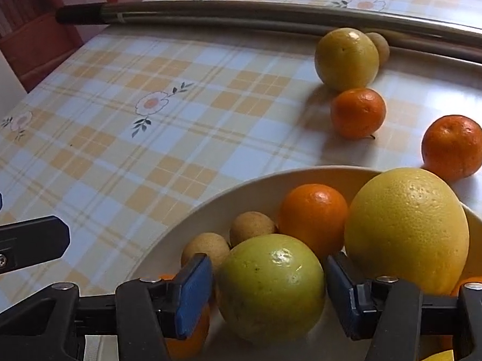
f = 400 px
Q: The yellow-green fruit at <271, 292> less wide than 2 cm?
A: No.
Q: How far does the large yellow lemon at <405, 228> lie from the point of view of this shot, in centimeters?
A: 14.7
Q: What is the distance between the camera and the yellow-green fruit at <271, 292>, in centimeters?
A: 12.3
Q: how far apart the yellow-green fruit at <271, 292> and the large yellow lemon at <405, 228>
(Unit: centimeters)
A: 5.9
